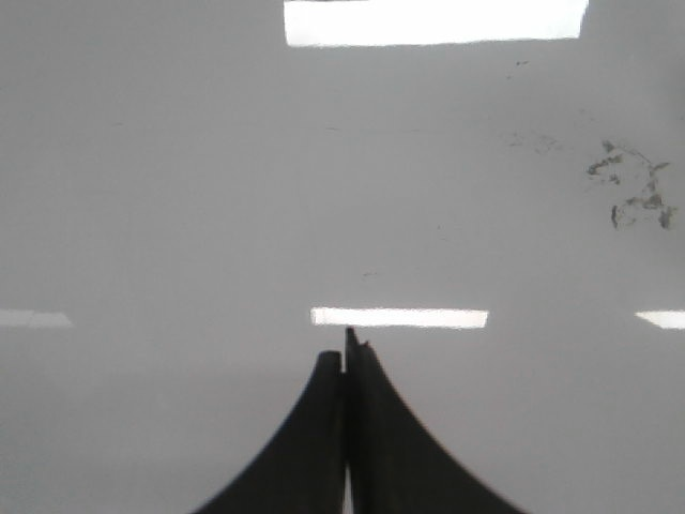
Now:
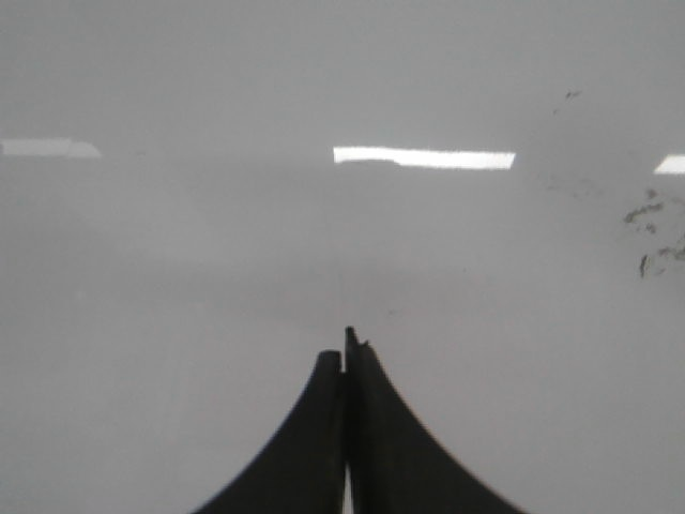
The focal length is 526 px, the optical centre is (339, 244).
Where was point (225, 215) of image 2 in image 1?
[195, 181]
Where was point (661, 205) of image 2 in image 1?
[620, 157]
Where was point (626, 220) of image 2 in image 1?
[589, 172]
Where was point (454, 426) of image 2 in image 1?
[441, 403]
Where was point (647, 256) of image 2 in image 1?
[616, 207]
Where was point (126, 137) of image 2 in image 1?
[103, 110]
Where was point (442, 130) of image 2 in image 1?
[406, 96]
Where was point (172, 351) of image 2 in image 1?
[126, 328]
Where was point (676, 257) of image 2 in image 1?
[645, 206]
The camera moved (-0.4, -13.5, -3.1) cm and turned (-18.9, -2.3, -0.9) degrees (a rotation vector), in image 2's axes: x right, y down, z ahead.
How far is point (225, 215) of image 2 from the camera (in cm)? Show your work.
In image 1: (195, 181)
Lens distortion: small
With the camera's turn undone = (195, 181) rotated by (18.9, 2.3, 0.9) degrees = (207, -10)
Parallax in y = -10 - 215 = -225 px
Pixels from centre = -10 - 244 = -254 px
Depth = (focal length * move down - pixels from centre * move ahead) / parallax = (526 * (-13.5) - (-254) * (-3.1)) / (-225) = (-7101 - 787.4) / (-225) = -7888.4 / (-225) = 35.1 cm
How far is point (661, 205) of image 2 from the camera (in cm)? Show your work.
In image 1: (620, 157)
Lens distortion: small
With the camera's turn undone = (620, 157) rotated by (18.9, 2.3, 0.9) degrees = (687, -38)
Parallax in y = -38 - 205 = -243 px
Pixels from centre = -38 - 244 = -282 px
Depth = (focal length * move down - pixels from centre * move ahead) / parallax = (526 * (-13.5) - (-282) * (-3.1)) / (-243) = (-7101 - 874.2) / (-243) = -7975.2 / (-243) = 32.8 cm
